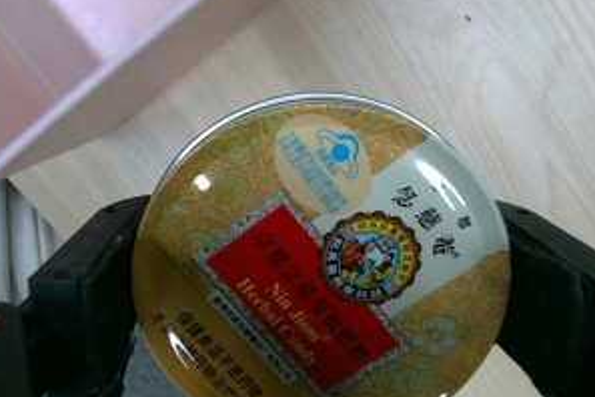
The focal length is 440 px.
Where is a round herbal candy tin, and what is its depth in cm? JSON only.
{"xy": [321, 267], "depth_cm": 7.0}
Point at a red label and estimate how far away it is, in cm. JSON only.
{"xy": [333, 337], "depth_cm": 7.3}
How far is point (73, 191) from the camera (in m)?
0.258
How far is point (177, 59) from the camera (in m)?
0.175
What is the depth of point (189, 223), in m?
0.070
